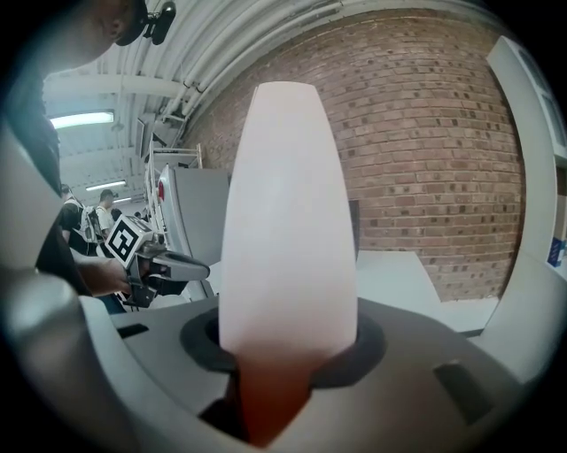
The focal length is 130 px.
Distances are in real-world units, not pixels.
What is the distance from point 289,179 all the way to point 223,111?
5.724 ft

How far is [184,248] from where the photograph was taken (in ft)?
2.83

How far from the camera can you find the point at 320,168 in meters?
0.07

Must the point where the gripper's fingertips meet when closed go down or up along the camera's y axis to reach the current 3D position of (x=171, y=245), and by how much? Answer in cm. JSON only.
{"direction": "down", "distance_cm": 14.8}

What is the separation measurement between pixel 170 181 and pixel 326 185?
111.9 centimetres

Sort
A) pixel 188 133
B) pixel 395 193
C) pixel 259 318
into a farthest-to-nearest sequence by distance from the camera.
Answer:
pixel 188 133, pixel 395 193, pixel 259 318

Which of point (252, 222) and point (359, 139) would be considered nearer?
point (252, 222)

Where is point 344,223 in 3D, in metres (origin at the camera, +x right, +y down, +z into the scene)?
(0.032, -0.001, 0.067)

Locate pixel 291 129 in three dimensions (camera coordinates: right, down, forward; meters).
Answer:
(0.006, -0.066, 0.080)

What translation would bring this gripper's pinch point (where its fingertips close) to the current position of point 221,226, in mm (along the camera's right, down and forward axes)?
(-561, -46, 1061)

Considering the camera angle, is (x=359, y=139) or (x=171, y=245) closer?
(x=359, y=139)

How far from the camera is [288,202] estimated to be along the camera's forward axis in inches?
2.71

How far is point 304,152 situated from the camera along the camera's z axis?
0.251 feet

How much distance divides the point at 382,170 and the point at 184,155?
1.92 meters

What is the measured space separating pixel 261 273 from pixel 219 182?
4.287 ft

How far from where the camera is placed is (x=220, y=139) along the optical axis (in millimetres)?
1247

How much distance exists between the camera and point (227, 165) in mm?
1268

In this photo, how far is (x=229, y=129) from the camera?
3.743 ft

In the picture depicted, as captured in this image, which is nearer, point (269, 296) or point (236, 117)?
point (269, 296)

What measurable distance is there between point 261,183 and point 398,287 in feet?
2.02

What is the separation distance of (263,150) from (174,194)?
107.3 centimetres

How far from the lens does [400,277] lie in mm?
432

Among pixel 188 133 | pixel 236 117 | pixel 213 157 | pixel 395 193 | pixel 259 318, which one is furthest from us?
pixel 188 133

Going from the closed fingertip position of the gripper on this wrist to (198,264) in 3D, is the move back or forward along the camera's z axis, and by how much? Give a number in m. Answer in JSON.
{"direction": "forward", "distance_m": 0.119}

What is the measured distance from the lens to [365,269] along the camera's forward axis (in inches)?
22.07

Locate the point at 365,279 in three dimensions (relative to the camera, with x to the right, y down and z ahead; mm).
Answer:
(354, 231, 496)

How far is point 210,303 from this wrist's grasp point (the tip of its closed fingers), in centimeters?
5.2
